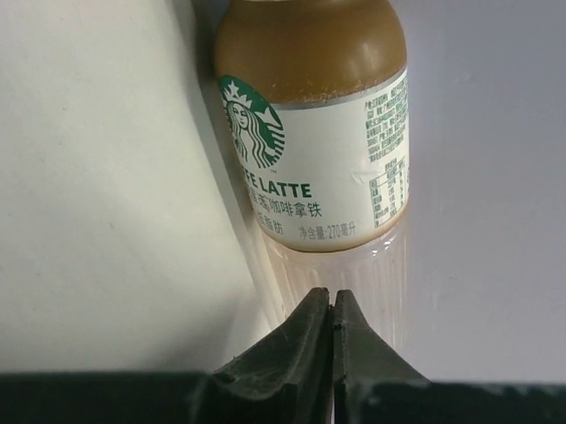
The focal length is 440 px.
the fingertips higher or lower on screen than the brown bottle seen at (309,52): Lower.
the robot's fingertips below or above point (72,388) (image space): Above.
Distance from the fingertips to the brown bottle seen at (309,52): 80mm.
